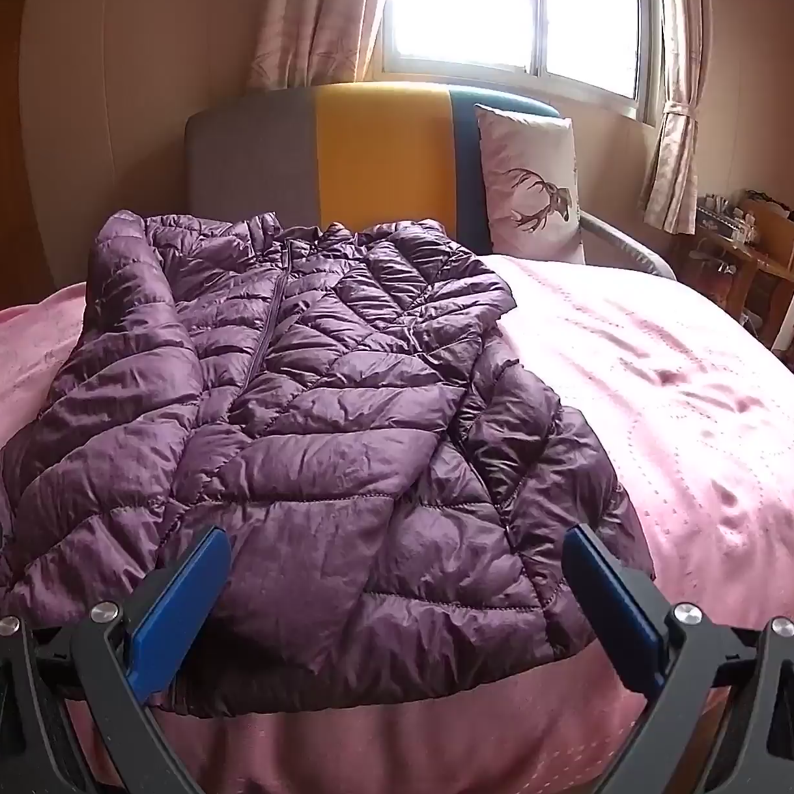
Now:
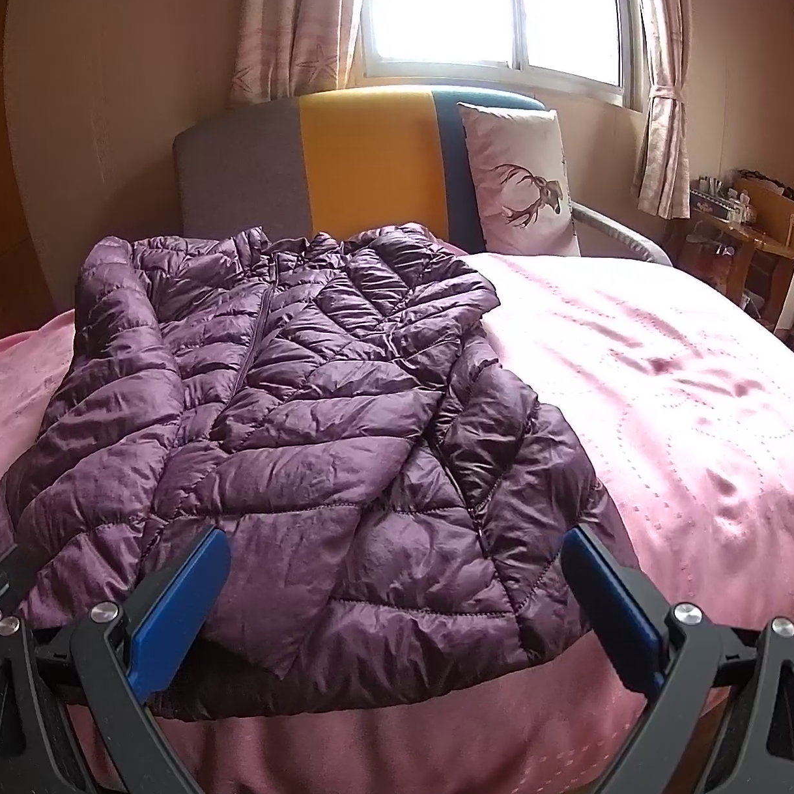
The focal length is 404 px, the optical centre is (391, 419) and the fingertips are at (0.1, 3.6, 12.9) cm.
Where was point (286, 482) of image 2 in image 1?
[319, 470]
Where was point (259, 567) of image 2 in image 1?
[292, 558]
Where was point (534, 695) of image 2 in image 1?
[549, 692]
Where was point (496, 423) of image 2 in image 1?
[522, 422]
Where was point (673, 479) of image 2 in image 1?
[681, 486]
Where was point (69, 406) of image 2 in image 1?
[79, 380]
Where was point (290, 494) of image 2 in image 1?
[323, 482]
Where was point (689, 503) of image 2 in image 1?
[695, 511]
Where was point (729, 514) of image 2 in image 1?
[731, 524]
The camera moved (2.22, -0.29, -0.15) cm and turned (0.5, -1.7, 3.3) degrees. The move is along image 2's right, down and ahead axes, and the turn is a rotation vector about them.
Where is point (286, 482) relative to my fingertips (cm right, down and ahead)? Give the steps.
Same point in image 1: (319, 470)
Lens distortion: small
Without the rotation = (319, 470) rotated by (-0.5, 1.7, -3.3) degrees = (334, 477)
Parallax in x = 334 - 286 = 48 px
Pixels from centre = 334 - 391 = -57 px
Depth = (focal length · move right - pixels from centre · move ahead) / parallax = (404 · 2.22 - (-57) · (-0.15)) / 48 = (896.88 - 8.55) / 48 = 888.33 / 48 = 18.5 cm
Right of the camera ≈ -5.0 cm
Down from the camera ≈ 3.0 cm
From the fingertips = (right, down, depth) - fingertips = (-5.0, 3.0, 18.5) - (0.1, 3.6, 12.9) = (-5.1, -0.6, 5.6) cm
Would the fingertips close on that exact spot? no
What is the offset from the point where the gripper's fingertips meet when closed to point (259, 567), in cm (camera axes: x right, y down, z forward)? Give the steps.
Same point in image 1: (292, 558)
Lens distortion: too large to triangulate
Depth by eye ≈ 14.7 cm
Right of the camera ≈ -5.3 cm
Down from the camera ≈ 5.9 cm
From the fingertips = (right, down, depth) - fingertips = (-5.3, 5.9, 14.7) - (0.1, 3.6, 12.9) = (-5.4, 2.3, 1.8) cm
Would the fingertips close on that exact spot? no
